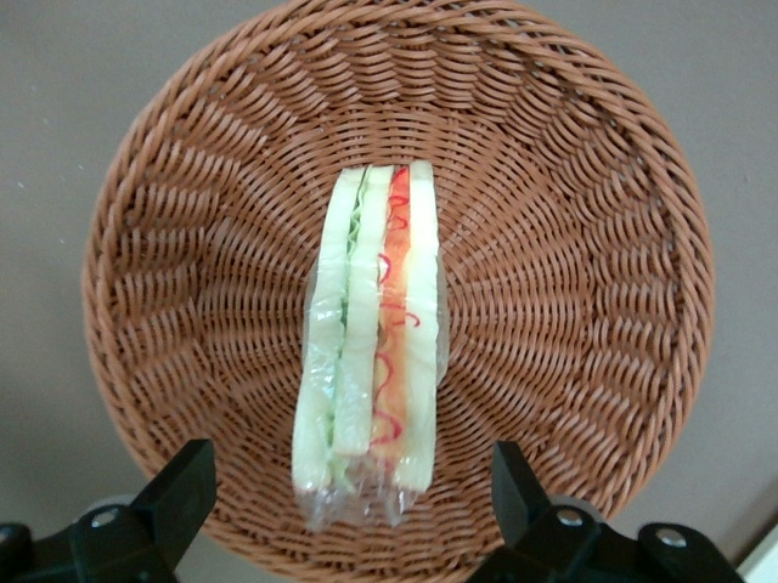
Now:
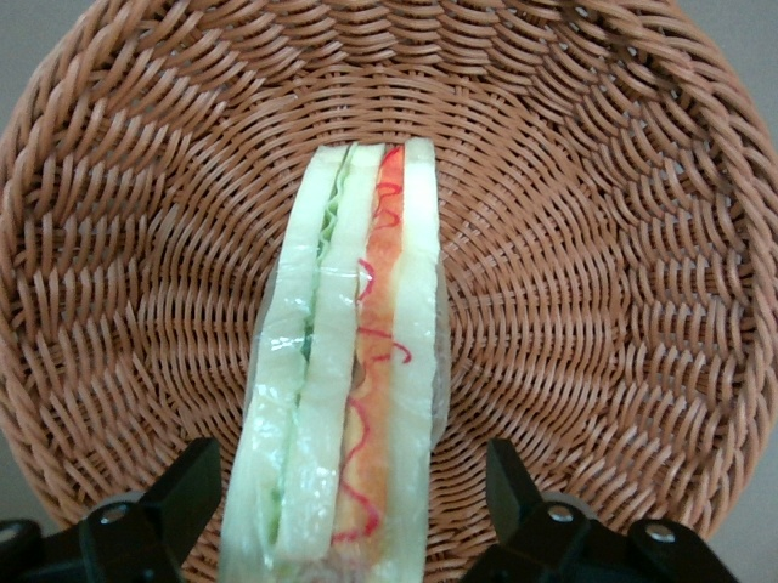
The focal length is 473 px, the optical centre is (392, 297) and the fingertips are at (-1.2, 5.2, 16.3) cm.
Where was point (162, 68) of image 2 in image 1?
[223, 114]
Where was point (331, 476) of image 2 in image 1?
[368, 398]
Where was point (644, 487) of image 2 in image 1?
[610, 433]
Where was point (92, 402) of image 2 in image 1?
[166, 376]
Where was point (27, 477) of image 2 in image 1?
[121, 434]
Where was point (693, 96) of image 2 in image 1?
[624, 125]
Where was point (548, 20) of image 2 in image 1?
[516, 70]
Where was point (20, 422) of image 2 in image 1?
[116, 389]
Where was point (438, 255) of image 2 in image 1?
[438, 250]
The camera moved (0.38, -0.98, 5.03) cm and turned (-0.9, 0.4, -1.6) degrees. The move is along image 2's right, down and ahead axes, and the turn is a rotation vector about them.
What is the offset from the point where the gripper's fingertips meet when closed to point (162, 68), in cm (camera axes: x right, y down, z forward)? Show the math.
Same point in image 1: (223, 114)
Lens distortion: small
Corrected for the turn = (223, 114) rotated by (0.9, -0.4, 1.6) degrees = (224, 100)
Shift in x = 224 − 162 = 62 px
Pixels from centre = 224 − 392 = -168 px
Depth = (focal length × move right − pixels from centre × move ahead) ÷ shift = (473 × 0.38 − (-168) × 5.03) ÷ 62 = (179.74 − (-845.04)) ÷ 62 = 1024.78 ÷ 62 = 16.5 cm
Right of the camera = (x − centre x) × depth ÷ focal length = (162 − 392) × 16.5 ÷ 473 = -8.0 cm
Down from the camera = (y − centre y) × depth ÷ focal length = (68 − 297) × 16.5 ÷ 473 = -8.0 cm
From the fingertips = (right, down, depth) − fingertips = (-8.0, -8.0, 16.5) − (-1.2, 5.2, 16.3) = (-6.8, -13.2, 0.2) cm
Between the fingers? no
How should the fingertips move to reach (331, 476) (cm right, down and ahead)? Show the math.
Same point in image 1: (368, 398)
Lens distortion: small
Corrected for the turn = (368, 398) rotated by (0.9, -0.4, 1.6) degrees = (362, 390)
Shift in y = 390 − 476 = -86 px
Pixels from centre = 390 − 297 = 93 px
Depth = (focal length × move down − pixels from centre × move ahead) ÷ shift = (473 × (-0.98) − 93 × 5.03) ÷ (-86) = (-463.54 − 467.79) ÷ (-86) = -931.33 ÷ (-86) = 10.8 cm
Right of the camera = (x − centre x) × depth ÷ focal length = (331 − 392) × 10.8 ÷ 473 = -1.4 cm
Down from the camera = (y − centre y) × depth ÷ focal length = (476 − 297) × 10.8 ÷ 473 = 4.1 cm
From the fingertips = (right, down, depth) − fingertips = (-1.4, 4.1, 10.8) − (-1.2, 5.2, 16.3) = (-0.2, -1.1, -5.5) cm
Between the fingers? no
